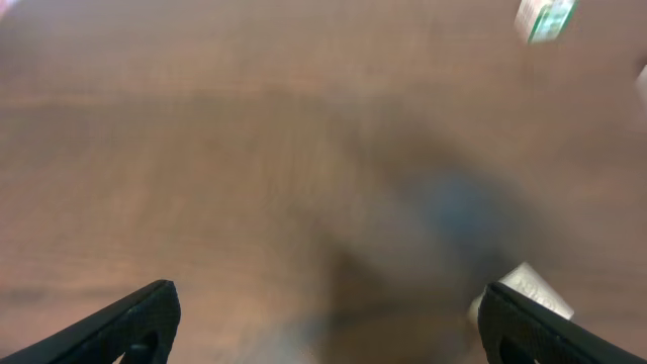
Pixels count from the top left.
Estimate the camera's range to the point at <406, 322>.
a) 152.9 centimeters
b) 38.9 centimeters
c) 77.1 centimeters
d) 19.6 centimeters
d)
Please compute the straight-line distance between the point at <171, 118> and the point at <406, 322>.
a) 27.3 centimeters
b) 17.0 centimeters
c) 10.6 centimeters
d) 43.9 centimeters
a)
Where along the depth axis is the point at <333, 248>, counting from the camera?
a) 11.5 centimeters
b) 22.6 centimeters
b)
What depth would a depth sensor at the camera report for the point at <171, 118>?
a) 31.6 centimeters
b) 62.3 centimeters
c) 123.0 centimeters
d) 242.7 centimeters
a)
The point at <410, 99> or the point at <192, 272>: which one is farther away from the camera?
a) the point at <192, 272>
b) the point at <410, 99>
b)
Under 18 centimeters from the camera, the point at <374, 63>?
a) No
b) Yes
a)
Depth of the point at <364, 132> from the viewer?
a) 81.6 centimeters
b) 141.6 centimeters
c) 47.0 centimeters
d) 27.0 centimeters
d)
